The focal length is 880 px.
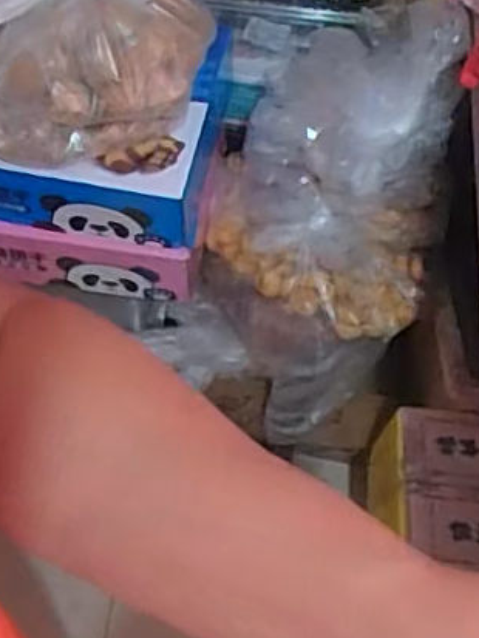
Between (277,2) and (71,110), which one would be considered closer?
(71,110)

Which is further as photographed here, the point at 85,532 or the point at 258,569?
the point at 85,532

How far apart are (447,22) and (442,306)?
1.176 ft

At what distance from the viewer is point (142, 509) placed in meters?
0.33

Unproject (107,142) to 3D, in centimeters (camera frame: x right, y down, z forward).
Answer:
(-14.8, -19.7, 96.8)

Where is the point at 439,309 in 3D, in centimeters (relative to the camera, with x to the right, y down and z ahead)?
(25.6, -1.4, 114.9)

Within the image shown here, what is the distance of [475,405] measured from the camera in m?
1.13

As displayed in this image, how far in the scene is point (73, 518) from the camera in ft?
1.14

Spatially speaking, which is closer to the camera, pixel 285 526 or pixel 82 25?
pixel 285 526

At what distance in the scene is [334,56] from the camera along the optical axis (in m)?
1.05

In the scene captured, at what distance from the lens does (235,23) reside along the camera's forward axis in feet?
3.75

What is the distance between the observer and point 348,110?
1.01 m

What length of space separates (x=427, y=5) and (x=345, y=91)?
0.14 meters

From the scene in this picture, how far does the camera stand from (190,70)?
94.3 centimetres

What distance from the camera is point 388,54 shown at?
3.366 feet

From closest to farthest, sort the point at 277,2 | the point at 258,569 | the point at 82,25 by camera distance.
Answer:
the point at 258,569
the point at 82,25
the point at 277,2

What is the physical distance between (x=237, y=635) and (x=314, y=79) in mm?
839

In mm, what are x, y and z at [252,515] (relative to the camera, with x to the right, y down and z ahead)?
(4, 66, 312)

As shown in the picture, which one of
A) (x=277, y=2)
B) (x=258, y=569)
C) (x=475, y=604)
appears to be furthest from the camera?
(x=277, y=2)

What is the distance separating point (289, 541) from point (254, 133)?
870mm

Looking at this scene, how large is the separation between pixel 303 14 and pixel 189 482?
0.89m

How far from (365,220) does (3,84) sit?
1.603 feet

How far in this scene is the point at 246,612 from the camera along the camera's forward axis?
30.9cm
